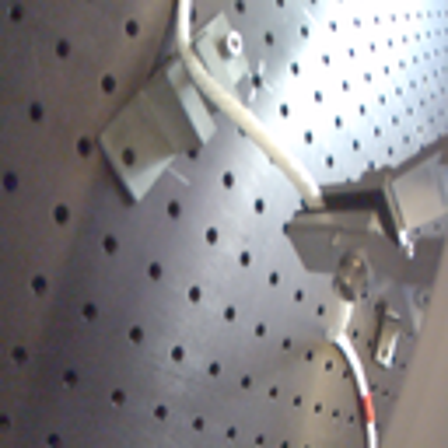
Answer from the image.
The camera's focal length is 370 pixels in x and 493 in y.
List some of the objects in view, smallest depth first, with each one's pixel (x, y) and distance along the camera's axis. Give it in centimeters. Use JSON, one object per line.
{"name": "white cable", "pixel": [302, 180], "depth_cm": 13.3}
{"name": "gray metal bracket", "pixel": [166, 117], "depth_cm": 16.2}
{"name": "white cable", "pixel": [344, 344], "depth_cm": 26.4}
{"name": "gray metal bracket", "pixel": [390, 323], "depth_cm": 30.6}

